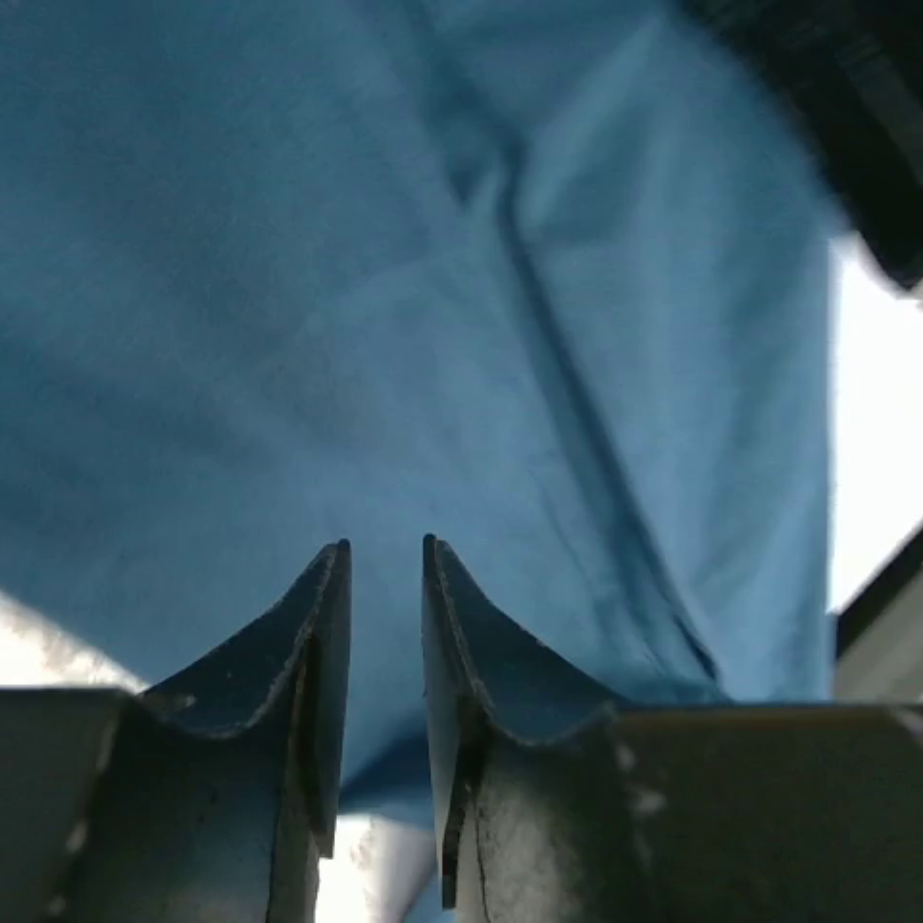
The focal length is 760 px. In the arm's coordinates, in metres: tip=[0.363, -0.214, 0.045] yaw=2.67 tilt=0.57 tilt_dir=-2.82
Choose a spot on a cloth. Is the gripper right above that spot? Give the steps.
Cloth: pixel (247, 289)
Going straight down, the gripper lands at: (324, 482)
Offset right in the image ~ -0.015 m
Offset up in the image ~ 0.049 m
Image right, in the arm's axes = (cos(yaw), sin(yaw)) = (cos(2.67), sin(2.67)) = (-0.891, 0.454)
Image up, in the arm's axes = (-sin(yaw), cos(yaw)) = (-0.454, -0.891)
Move = offset right * image right + offset up * image up = -0.015 * (-0.891, 0.454) + 0.049 * (-0.454, -0.891) = (-0.009, -0.050) m
New position = tip + move = (0.363, -0.214) + (-0.009, -0.050) = (0.354, -0.264) m
Length of the move = sqrt((-0.009)**2 + (-0.050)**2) = 0.051 m
Lined up (within 0.02 m)? 0.051 >= 0.02, so no
